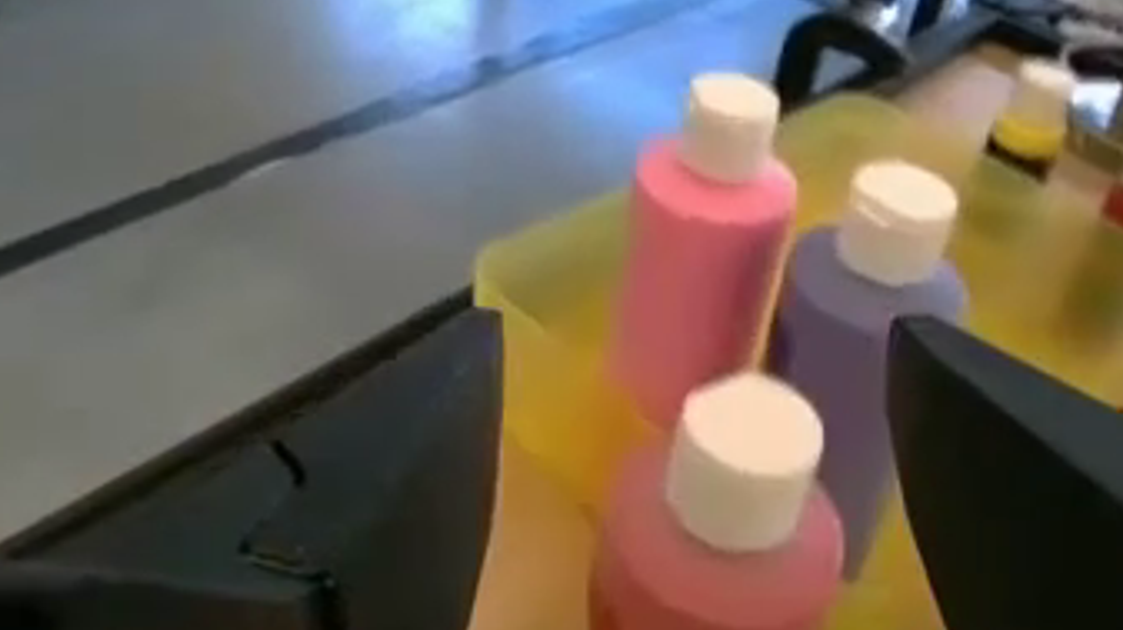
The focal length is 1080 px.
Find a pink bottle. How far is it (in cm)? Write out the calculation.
Position in the image: (721, 545)
Endpoints: (599, 555), (832, 595)
Size in the image = sqrt((832 - 599)^2 + (595 - 555)^2) = 236 px
Actual size: about 4.6 cm
Depth = focal length * actual size / size in the image = 1080 * 4.6 / 236 = 21.1 cm
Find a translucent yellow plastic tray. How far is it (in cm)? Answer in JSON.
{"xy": [1084, 298], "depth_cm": 48.0}
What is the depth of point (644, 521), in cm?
21.2
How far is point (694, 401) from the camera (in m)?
0.208
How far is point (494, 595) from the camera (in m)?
0.353
